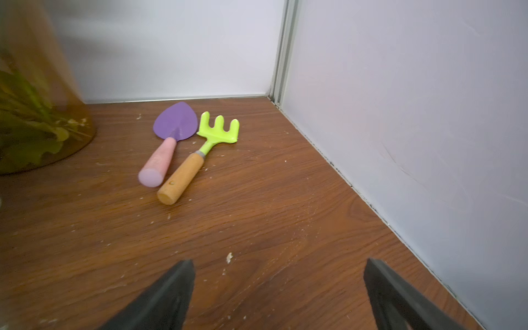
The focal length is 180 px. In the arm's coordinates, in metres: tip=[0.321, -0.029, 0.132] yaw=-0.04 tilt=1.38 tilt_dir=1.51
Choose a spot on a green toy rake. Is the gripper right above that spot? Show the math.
Green toy rake: pixel (219, 131)
Spot straight below the gripper: below the picture
Error right in the picture ≈ -0.095 m
Error up in the picture ≈ 0.280 m
Picture right, in the arm's axes = (cos(yaw), sin(yaw)) = (cos(-0.04), sin(-0.04)) = (0.999, -0.040)
Picture up, in the arm's axes = (-sin(yaw), cos(yaw)) = (0.040, 0.999)
Move = error right × picture right + error up × picture up = -0.095 × (0.999, -0.040) + 0.280 × (0.040, 0.999) = (-0.084, 0.284) m
Goal = tip + move = (0.321, -0.029) + (-0.084, 0.284) = (0.237, 0.255) m
Length of the move = √((-0.084)² + 0.284²) = 0.296 m
Lined up (within 0.02 m)? 0.296 ≥ 0.02, so no
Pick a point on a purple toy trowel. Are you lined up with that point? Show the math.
Purple toy trowel: pixel (174, 126)
Spot straight below the gripper: below the picture
Error right in the picture ≈ -0.183 m
Error up in the picture ≈ 0.286 m
Picture right, in the arm's axes = (cos(yaw), sin(yaw)) = (cos(-0.04), sin(-0.04)) = (0.999, -0.040)
Picture up, in the arm's axes = (-sin(yaw), cos(yaw)) = (0.040, 0.999)
Move = error right × picture right + error up × picture up = -0.183 × (0.999, -0.040) + 0.286 × (0.040, 0.999) = (-0.171, 0.293) m
Goal = tip + move = (0.321, -0.029) + (-0.171, 0.293) = (0.150, 0.264) m
Length of the move = √((-0.171)² + 0.293²) = 0.339 m
Lined up (within 0.02 m)? 0.339 ≥ 0.02, so no
